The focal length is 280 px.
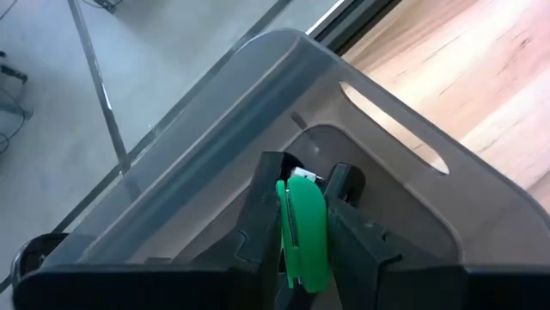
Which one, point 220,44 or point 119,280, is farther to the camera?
point 220,44

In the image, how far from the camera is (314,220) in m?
0.092

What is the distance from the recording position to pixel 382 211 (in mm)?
163

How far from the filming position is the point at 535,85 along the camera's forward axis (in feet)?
0.489

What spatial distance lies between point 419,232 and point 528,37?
0.126 metres

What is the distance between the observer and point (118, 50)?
197.2 centimetres

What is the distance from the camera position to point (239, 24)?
150.1cm

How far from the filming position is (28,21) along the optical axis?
114.05 inches

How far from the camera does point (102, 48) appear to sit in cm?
207.7

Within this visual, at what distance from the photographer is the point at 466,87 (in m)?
0.164

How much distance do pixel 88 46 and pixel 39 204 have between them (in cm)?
124.3

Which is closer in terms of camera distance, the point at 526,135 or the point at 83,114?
the point at 526,135

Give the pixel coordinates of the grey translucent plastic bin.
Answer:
(258, 103)

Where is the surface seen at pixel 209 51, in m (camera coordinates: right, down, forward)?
(-0.378, -0.584, 1.537)

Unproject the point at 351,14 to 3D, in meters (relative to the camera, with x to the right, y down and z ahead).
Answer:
(0.050, -0.095, 0.184)

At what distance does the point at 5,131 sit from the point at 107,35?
1.156 meters

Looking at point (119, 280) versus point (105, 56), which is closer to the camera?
point (119, 280)

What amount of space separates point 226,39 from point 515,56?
5.019ft
